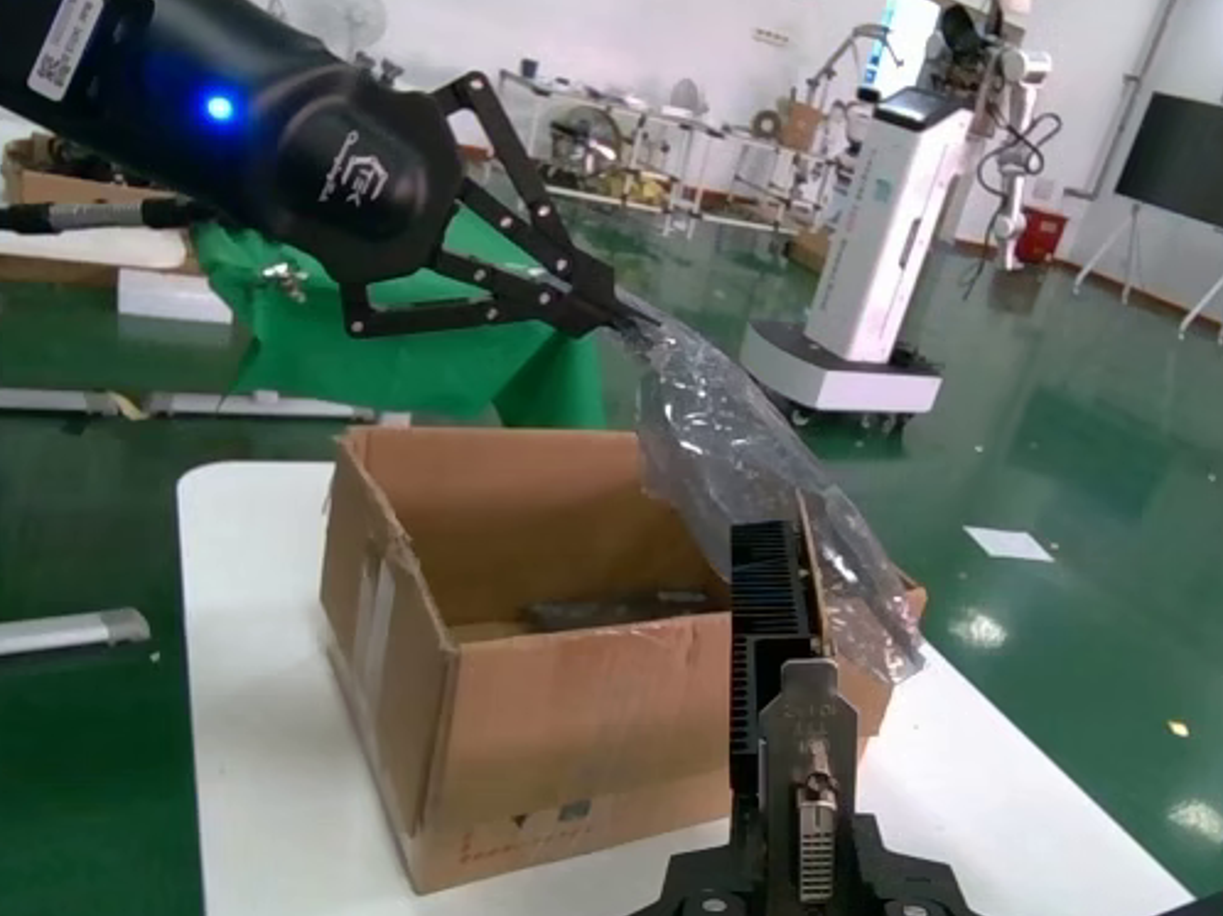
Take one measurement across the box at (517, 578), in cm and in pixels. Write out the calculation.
Physical size ≈ 28.8 cm
Edge pixels: (480, 429), (586, 851)
Size in pixels = √((586 − 480)² + (851 − 429)²) = 435 px
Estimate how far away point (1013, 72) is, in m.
3.209
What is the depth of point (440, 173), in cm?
36.7
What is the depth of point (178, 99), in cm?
31.6
